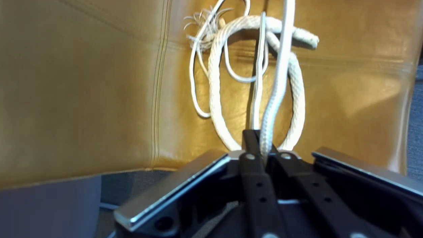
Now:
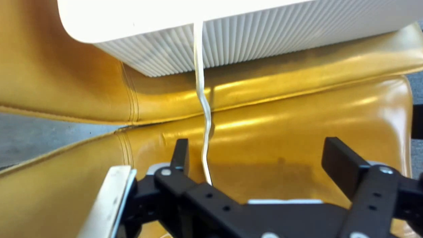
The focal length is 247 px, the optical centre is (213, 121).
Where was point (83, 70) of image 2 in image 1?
out of view
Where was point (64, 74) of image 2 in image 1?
out of view
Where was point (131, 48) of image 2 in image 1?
out of view
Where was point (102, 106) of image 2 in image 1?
out of view
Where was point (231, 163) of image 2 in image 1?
out of view
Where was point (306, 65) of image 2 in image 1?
out of view
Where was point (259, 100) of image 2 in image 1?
out of view
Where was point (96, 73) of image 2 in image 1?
out of view
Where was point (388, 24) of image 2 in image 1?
out of view
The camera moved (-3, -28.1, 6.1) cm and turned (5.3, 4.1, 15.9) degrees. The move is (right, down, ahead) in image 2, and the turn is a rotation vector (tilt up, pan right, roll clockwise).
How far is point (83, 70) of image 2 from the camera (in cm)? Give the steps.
Same point in image 1: out of view, so can't triangulate
Depth ~ 26.5 cm
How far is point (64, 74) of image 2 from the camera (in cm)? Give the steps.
Same point in image 1: out of view, so can't triangulate
Depth ~ 24.1 cm
